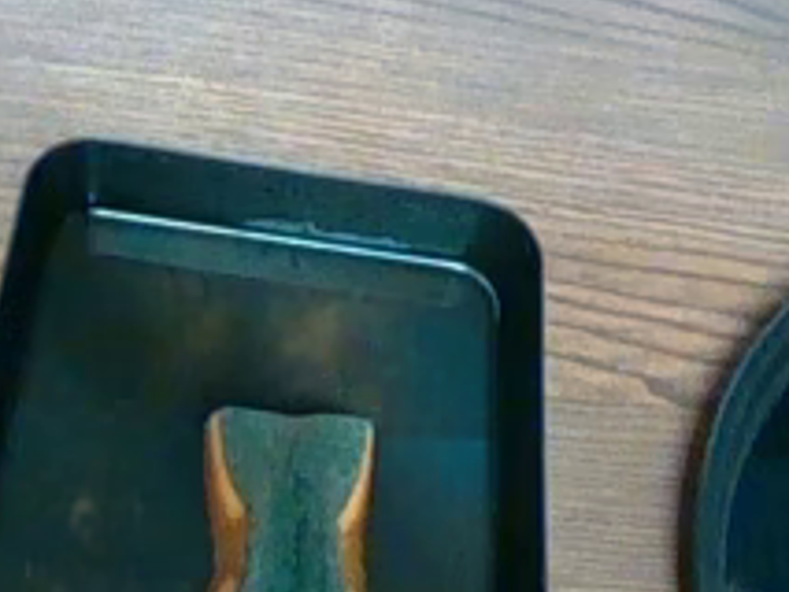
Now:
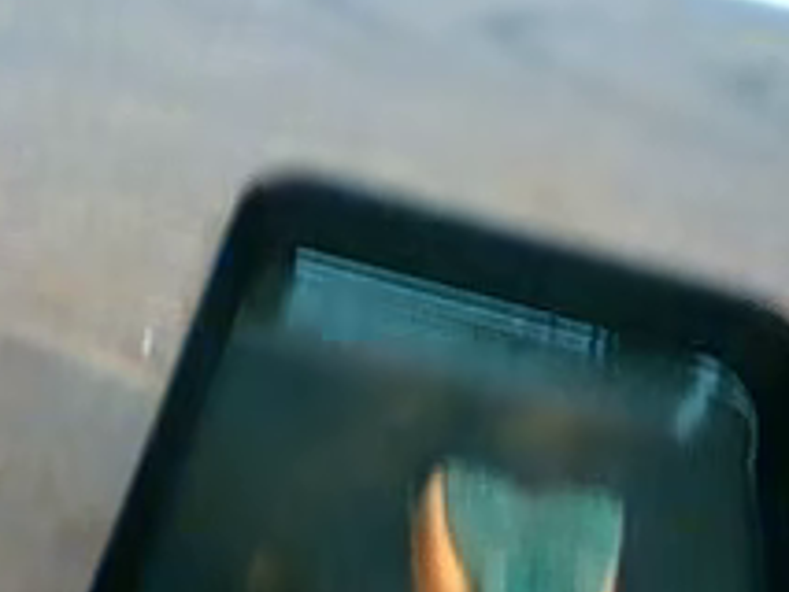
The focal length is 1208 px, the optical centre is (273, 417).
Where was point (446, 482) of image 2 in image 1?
[221, 422]
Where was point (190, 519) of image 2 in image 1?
[20, 466]
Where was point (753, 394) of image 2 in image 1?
[496, 279]
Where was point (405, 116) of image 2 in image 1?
[190, 26]
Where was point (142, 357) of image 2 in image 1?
out of view
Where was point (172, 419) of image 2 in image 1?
out of view
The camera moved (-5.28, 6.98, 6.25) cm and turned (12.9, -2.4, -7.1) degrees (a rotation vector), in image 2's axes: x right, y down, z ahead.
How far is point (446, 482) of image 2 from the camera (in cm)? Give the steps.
In image 1: (221, 422)
Lens distortion: small
Without the rotation = (221, 422) rotated by (-12.9, 2.4, 7.1) degrees = (254, 695)
Parallax in y = 695 - 482 = 213 px
Pixels from centre = 695 - 417 = 278 px
Depth = (focal length × move down - pixels from centre × move ahead) / parallax = (1208 × 6.98 - 278 × 6.25) / 213 = (8431.84 - 1737.5) / 213 = 6694.34 / 213 = 31.4 cm
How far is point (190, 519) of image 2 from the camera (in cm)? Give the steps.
In image 1: (20, 466)
Lens distortion: small
Without the rotation = (20, 466) rotated by (-12.9, 2.4, 7.1) degrees = (44, 714)
Parallax in y = 714 - 519 = 195 px
Pixels from centre = 714 - 417 = 297 px
Depth = (focal length × move down - pixels from centre × move ahead) / parallax = (1208 × 6.98 - 297 × 6.25) / 195 = (8431.84 - 1856.25) / 195 = 6575.59 / 195 = 33.7 cm
